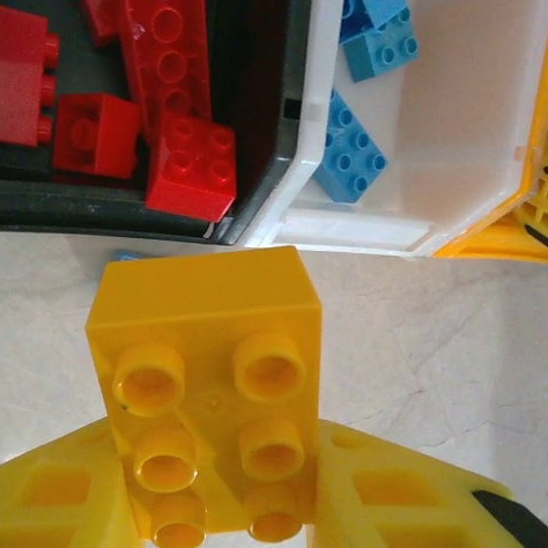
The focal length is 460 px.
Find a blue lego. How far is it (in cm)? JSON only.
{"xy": [385, 47], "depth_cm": 24.5}
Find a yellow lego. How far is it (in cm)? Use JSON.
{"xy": [206, 342], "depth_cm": 6.5}
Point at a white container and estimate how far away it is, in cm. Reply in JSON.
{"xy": [450, 115], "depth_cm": 24.7}
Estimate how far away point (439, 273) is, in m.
0.31
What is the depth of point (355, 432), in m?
0.08
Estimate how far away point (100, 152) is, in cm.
17.9
